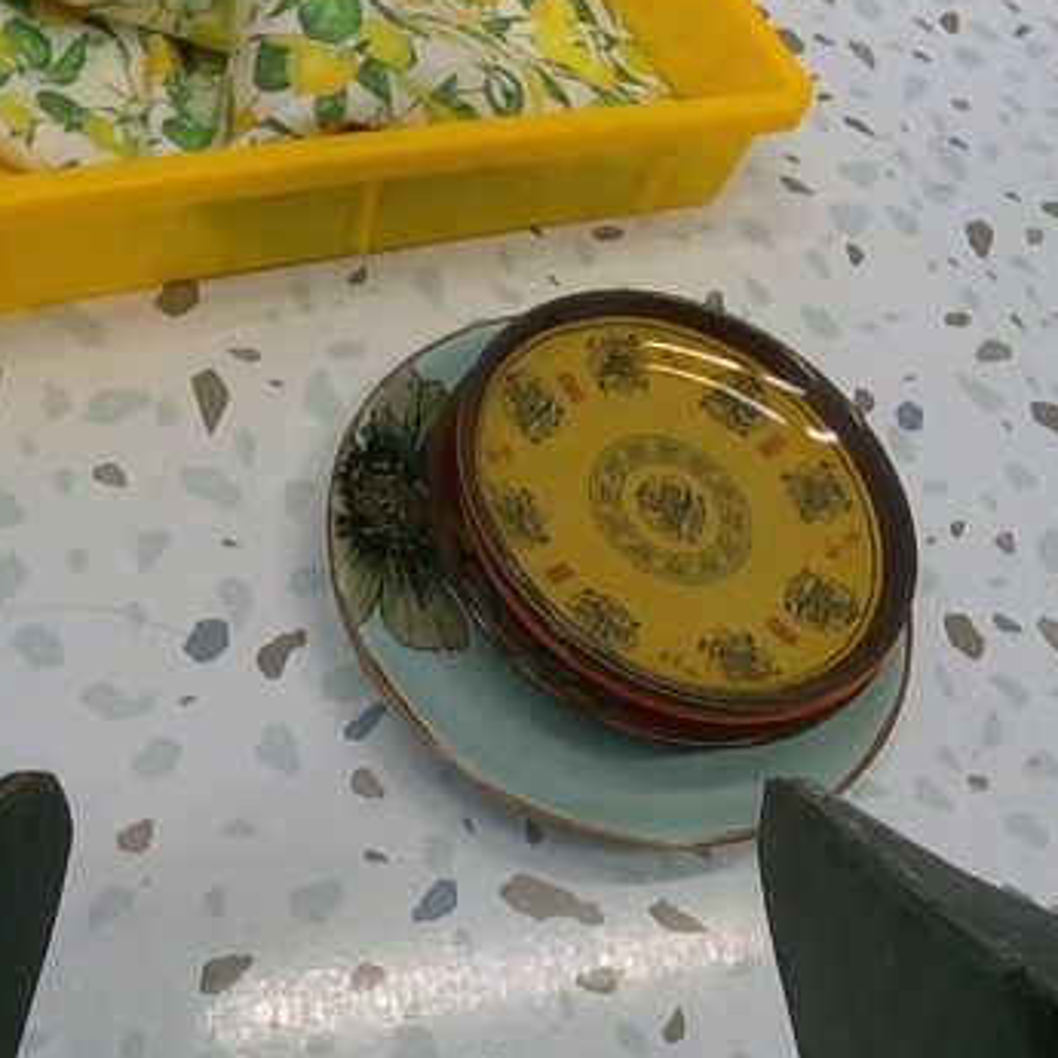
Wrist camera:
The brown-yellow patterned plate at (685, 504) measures 5.8in across.
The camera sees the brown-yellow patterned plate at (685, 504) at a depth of 14.7in.
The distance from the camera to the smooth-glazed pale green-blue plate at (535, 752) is 13.8in.
